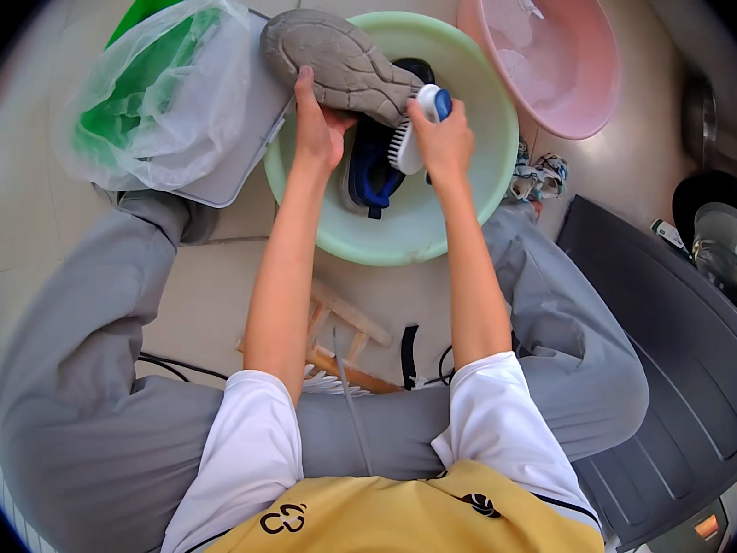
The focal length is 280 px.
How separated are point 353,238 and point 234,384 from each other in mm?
257

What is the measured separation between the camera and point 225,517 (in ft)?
0.405

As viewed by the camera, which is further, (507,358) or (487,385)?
(507,358)

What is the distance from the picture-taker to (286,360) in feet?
0.865

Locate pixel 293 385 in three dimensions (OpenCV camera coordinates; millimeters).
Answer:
(-77, 111, 270)

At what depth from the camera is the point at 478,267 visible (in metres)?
0.282

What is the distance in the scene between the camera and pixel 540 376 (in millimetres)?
275

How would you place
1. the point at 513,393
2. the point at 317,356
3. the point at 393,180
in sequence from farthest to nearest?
the point at 393,180, the point at 317,356, the point at 513,393

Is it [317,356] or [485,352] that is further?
[317,356]

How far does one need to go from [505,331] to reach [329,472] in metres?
0.245

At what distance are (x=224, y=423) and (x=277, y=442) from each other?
0.154 feet

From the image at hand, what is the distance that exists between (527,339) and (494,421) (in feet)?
0.694

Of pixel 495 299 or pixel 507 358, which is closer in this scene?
pixel 507 358

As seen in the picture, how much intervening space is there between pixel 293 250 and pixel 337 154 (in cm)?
12.1

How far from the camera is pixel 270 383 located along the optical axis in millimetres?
237

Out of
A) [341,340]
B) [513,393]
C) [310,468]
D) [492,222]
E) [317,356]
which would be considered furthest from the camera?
[341,340]

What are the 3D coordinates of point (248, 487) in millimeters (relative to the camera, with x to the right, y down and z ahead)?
(-89, 152, 150)

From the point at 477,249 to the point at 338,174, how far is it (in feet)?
0.830

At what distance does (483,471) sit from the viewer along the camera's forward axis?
0.575 ft

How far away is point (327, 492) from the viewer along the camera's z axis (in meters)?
0.175

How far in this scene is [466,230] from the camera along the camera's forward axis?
0.285 meters

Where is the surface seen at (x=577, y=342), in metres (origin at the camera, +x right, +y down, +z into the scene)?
(0.258, 0.079, 0.272)

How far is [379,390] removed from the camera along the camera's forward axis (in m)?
0.423
